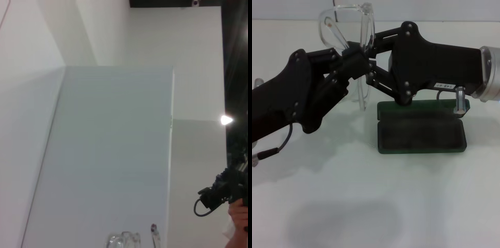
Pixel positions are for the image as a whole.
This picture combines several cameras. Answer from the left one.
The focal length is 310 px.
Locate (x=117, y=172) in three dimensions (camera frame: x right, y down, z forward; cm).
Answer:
(-1.9, 14.1, 91.6)

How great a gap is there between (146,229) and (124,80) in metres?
0.484

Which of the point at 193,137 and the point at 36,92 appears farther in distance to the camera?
the point at 193,137

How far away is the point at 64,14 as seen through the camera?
3.760 ft

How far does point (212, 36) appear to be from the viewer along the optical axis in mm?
2397

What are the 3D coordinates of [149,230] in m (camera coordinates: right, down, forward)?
(0.068, 0.281, 0.839)

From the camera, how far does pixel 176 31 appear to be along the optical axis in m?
2.456

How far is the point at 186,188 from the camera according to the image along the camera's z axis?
186.8cm

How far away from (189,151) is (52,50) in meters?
1.237

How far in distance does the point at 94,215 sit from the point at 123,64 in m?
1.657

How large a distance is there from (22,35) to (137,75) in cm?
40.9

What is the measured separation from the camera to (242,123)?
520.2 cm

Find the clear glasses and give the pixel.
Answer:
(124, 240)

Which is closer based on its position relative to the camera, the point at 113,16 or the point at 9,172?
the point at 9,172

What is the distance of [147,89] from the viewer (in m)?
1.038

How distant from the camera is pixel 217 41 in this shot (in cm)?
237.5

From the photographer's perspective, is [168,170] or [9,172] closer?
[9,172]

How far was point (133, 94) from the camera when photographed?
103.2 cm
